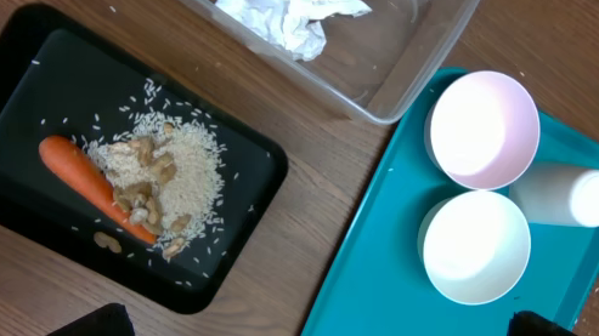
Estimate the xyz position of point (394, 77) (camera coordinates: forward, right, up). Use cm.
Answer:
(40.2, 9.7, 9.3)

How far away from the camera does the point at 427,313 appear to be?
1.438ft

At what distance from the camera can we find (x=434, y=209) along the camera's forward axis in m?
0.420

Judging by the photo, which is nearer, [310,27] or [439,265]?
[310,27]

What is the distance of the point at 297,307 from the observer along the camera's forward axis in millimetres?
424

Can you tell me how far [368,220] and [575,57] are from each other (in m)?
0.314

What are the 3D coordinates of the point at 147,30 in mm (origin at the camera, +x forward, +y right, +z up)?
(400, -147, 134)

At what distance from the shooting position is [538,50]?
0.446m

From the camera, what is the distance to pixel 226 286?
41.5 cm

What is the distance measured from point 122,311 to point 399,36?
0.405 metres

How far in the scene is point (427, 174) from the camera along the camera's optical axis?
1.423 feet

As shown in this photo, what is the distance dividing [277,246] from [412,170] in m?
0.170

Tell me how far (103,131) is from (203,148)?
0.311 ft

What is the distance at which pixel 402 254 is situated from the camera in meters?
0.433

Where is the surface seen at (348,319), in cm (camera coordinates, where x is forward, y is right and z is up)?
(42.8, 5.4, -16.9)

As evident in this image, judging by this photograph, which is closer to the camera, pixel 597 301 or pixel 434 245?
pixel 434 245

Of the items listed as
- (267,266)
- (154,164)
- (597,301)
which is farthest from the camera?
(597,301)

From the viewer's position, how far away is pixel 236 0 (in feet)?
1.201

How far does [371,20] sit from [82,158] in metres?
0.319

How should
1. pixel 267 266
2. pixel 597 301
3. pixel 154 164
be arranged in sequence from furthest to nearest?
pixel 597 301 → pixel 267 266 → pixel 154 164

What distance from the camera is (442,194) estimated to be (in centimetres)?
43.6

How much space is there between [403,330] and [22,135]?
44.2 cm
